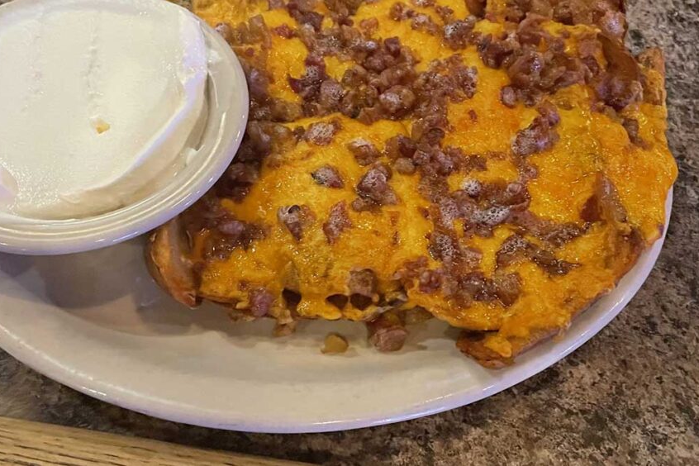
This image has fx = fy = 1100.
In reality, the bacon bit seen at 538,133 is 0.5in wide.
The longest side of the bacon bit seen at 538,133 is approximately 0.8in.
